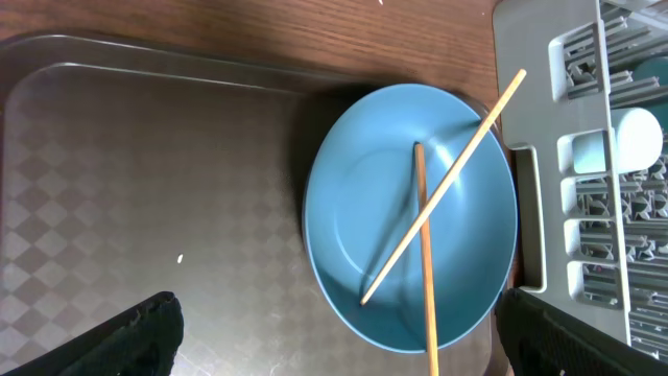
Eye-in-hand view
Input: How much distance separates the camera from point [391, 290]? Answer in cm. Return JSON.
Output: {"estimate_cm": 29.2}
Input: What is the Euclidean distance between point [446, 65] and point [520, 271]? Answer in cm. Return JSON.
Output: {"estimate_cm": 23.5}
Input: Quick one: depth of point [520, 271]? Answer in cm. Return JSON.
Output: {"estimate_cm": 36.9}
